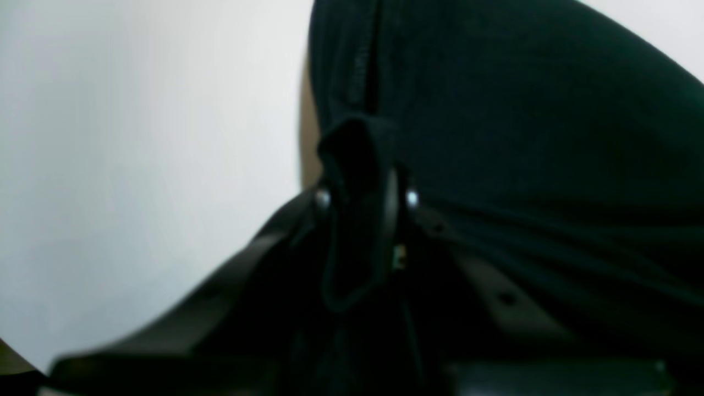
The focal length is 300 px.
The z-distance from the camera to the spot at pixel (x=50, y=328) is 4.8 inches.
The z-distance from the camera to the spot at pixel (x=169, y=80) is 4.7 inches.
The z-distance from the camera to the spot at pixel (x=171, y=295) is 4.8 inches.
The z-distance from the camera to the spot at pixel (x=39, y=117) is 4.6 inches.
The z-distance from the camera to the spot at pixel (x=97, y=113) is 4.7 inches.
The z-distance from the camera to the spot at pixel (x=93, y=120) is 4.7 inches.
